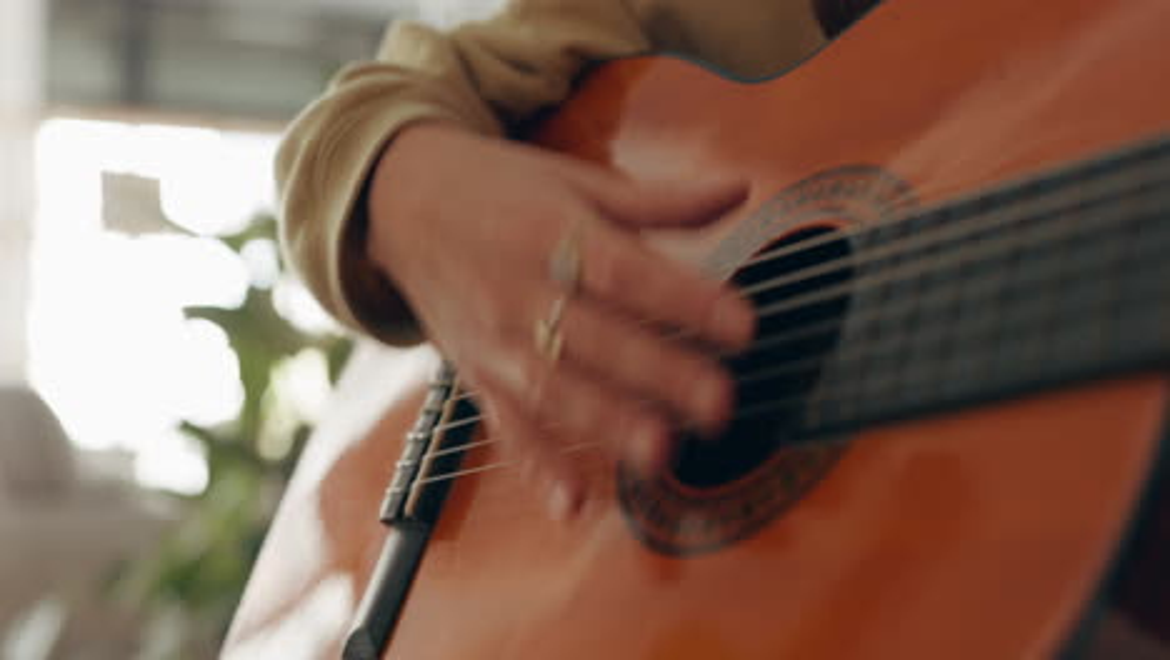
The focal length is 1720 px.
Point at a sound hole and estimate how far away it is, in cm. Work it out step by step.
Pixel: (773, 358)
Endpoints: (716, 486), (828, 231)
Size in pixels = sqrt((828 - 716)^2 + (486 - 231)^2) = 279 px
Actual size: about 8.5 cm
Depth = focal length * actual size / size in pixels = 1720 * 8.5 / 279 = 52.4 cm
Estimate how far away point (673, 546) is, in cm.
52.9
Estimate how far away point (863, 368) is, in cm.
47.9
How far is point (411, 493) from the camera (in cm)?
65.8
